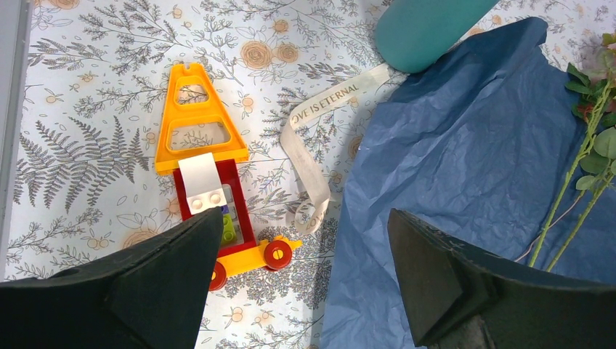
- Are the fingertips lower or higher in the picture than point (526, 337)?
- higher
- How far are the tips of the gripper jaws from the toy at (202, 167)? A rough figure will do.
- around 176 mm
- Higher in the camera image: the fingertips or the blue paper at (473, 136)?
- the blue paper at (473, 136)
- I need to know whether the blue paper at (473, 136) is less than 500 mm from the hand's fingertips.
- yes
